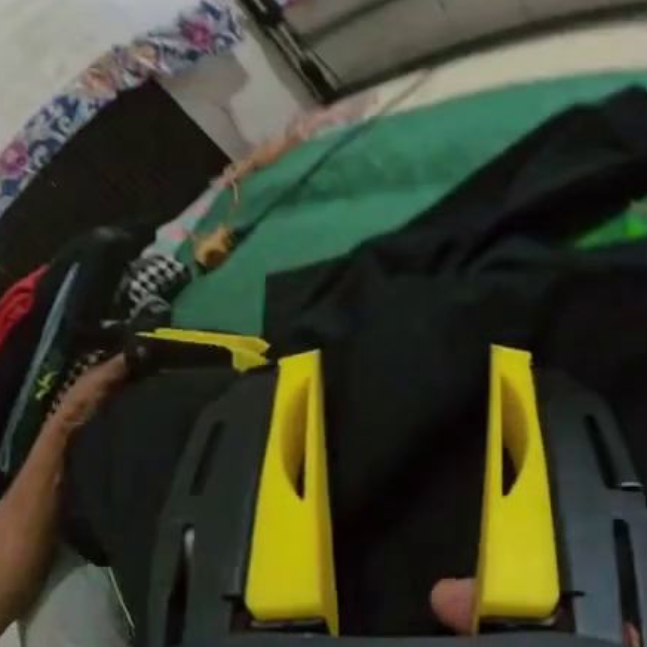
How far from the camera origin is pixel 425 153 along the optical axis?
25.37 inches

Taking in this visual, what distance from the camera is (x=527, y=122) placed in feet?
1.67

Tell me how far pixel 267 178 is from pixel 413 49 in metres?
0.98

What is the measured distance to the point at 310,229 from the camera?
78.2 cm

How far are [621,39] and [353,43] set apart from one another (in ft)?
4.42

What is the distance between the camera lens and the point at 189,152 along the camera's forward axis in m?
1.67

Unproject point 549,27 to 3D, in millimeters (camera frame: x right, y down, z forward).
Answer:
(709, -1048, 1097)

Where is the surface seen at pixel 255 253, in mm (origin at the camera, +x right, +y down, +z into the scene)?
(-144, -148, 883)

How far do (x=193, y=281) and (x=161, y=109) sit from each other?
981 millimetres

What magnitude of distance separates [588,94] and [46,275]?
42.24 inches

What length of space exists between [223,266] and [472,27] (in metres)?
1.29

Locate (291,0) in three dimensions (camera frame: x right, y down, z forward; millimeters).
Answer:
(-214, -1439, 1594)

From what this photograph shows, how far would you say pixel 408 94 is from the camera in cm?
93.1

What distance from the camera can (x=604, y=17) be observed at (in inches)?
37.13

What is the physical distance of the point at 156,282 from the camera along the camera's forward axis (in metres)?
1.01

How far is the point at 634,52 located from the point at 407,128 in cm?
44.4

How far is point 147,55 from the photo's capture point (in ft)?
4.88

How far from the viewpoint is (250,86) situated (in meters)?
1.94
